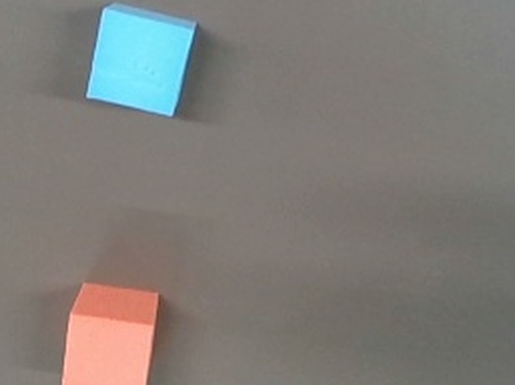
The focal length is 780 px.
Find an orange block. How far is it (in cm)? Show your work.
Location: (113, 317)
Opposite edges: (66, 336), (152, 348)
Size in pixels = √((152 - 66)² + (348 - 336)²) = 87 px
Physical size ≈ 6.2 cm
Depth = focal length · physical size / size in pixels = 780 · 6.2 / 87 = 55.6 cm
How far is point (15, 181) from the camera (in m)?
0.595
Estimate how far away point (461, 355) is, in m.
0.614
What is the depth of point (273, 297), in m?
0.608
